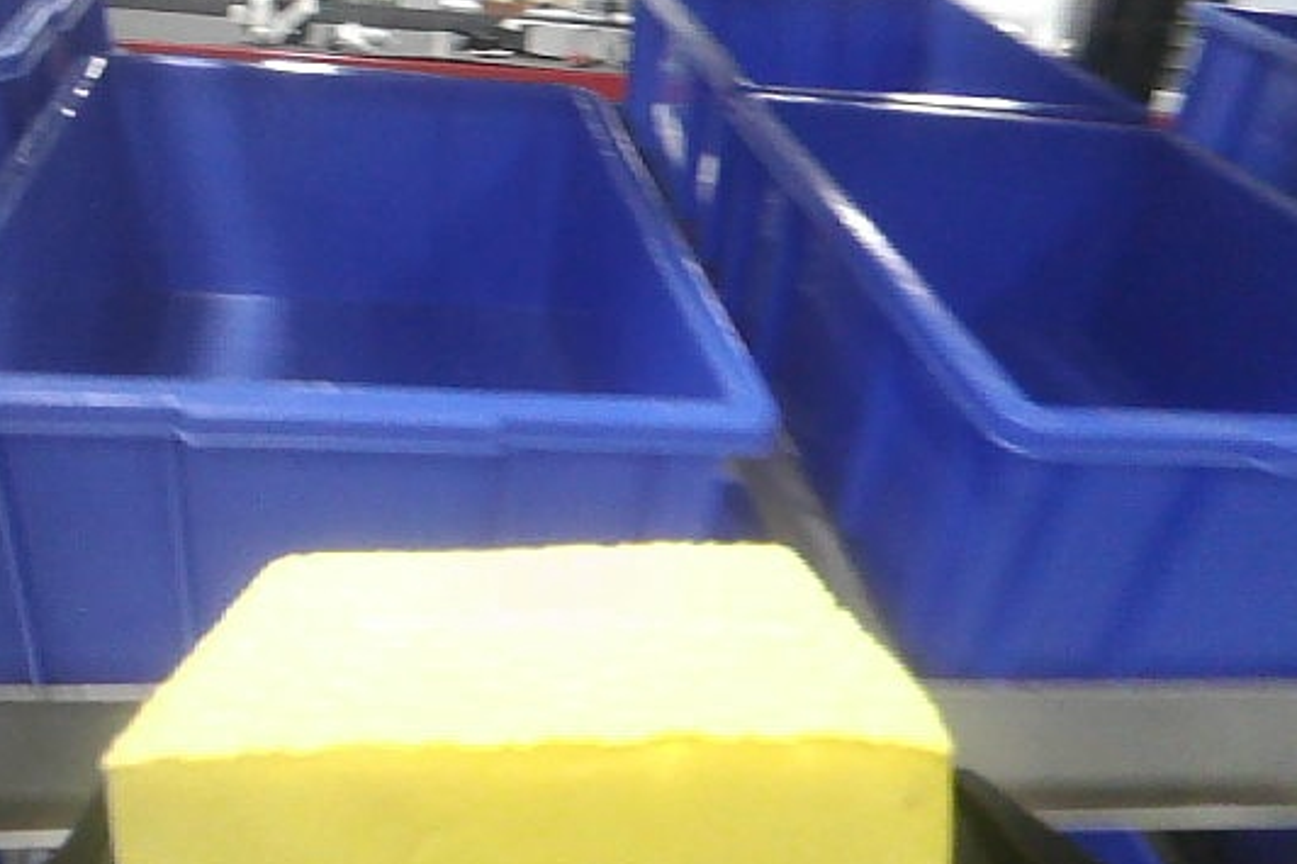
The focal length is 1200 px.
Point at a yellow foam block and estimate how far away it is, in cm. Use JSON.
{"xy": [531, 816], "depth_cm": 7.7}
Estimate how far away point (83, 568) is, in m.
0.512
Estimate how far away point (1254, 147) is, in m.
1.047
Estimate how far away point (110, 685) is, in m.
0.564
